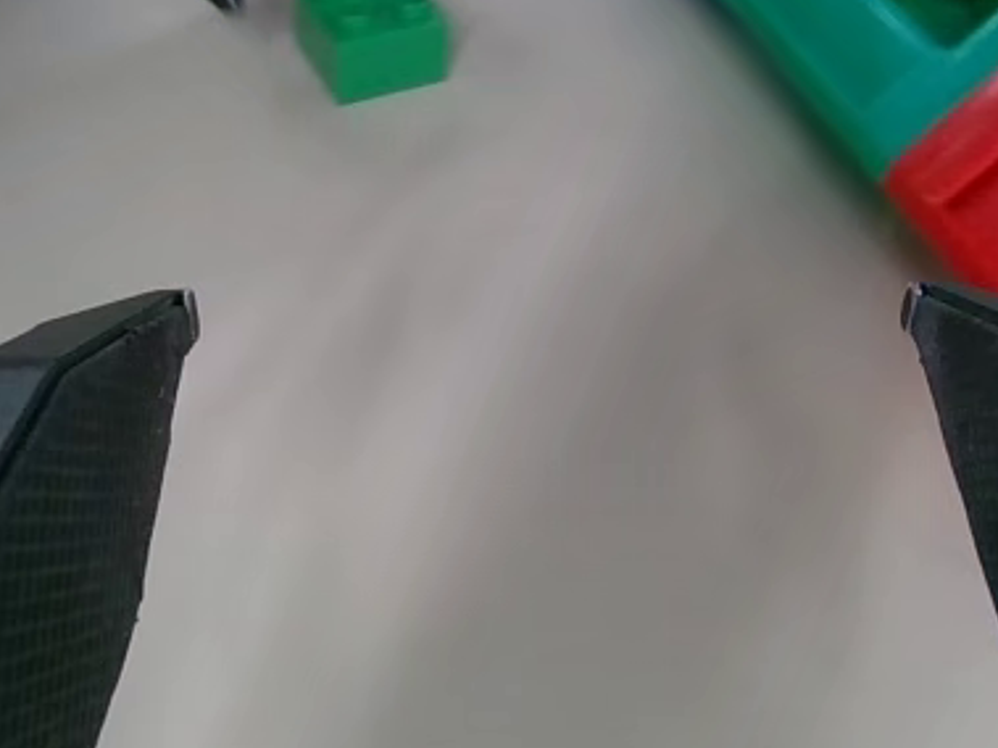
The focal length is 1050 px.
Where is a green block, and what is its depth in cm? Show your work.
Pixel: (372, 30)
Opposite edges: (302, 45), (440, 12)
Span in the image = √((440 − 302)² + (45 − 12)²) = 142 px
Actual span ≈ 3.9 cm
Depth = focal length × actual span / span in the image = 1050 × 3.9 / 142 = 28.8 cm
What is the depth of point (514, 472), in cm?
20.1
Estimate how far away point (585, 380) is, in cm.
21.8
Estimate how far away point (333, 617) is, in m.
0.178
